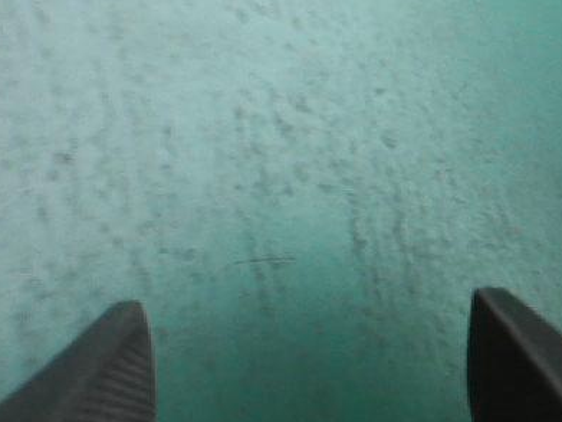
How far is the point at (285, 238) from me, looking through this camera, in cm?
28.5 cm
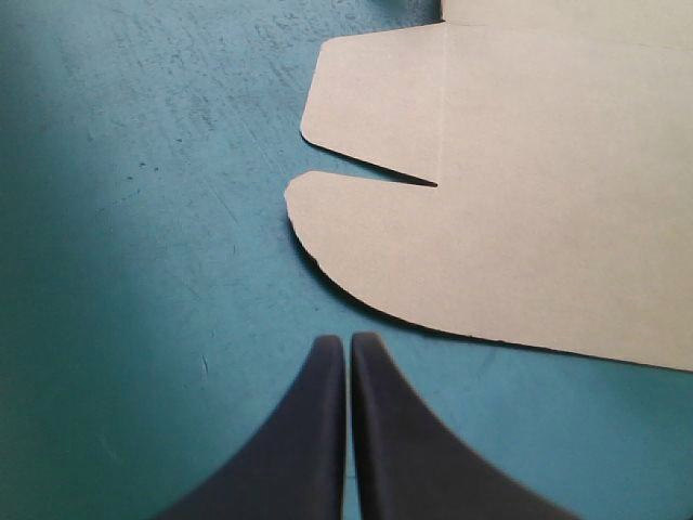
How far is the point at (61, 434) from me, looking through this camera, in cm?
24.9 cm
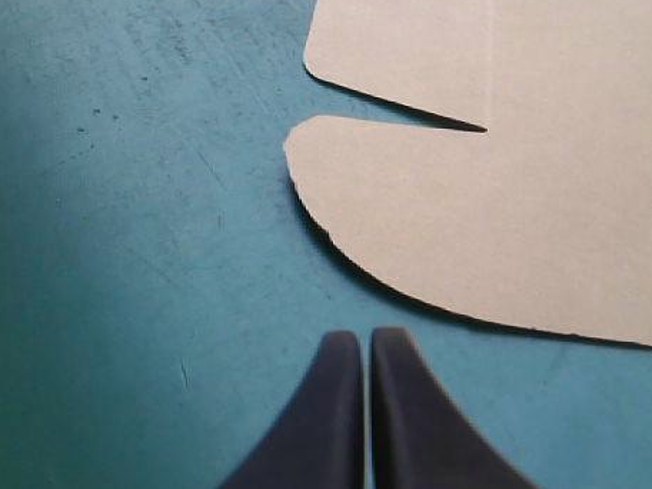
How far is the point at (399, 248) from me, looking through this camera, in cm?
30.7 cm
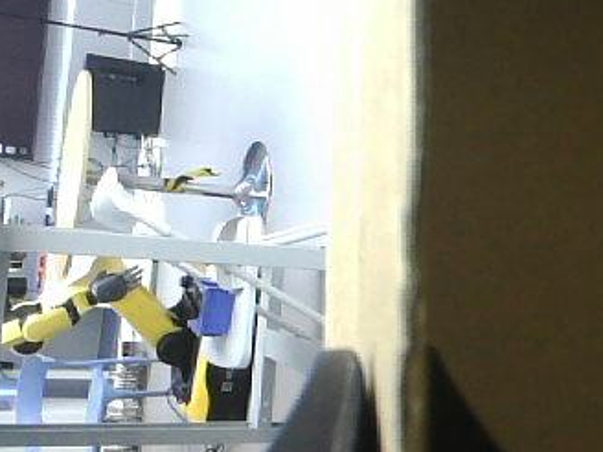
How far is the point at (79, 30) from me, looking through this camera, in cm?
586.7 cm
